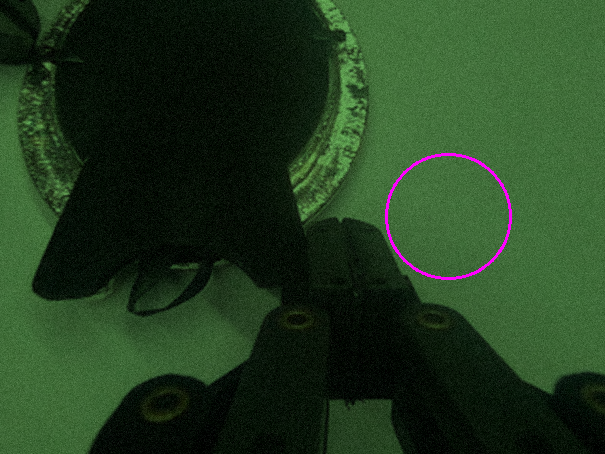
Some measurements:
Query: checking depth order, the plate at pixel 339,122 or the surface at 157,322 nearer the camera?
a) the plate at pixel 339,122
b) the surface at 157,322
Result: b)
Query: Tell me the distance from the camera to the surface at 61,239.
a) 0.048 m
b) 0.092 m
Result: b)
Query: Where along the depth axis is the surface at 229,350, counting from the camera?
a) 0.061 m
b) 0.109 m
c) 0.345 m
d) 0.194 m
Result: b)
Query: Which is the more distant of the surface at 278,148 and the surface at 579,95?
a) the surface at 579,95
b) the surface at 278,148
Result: a)
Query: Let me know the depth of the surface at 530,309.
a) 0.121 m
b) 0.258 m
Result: a)
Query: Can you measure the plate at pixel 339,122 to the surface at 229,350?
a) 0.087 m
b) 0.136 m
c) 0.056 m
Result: a)
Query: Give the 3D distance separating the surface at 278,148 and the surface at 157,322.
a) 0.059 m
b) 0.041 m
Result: a)
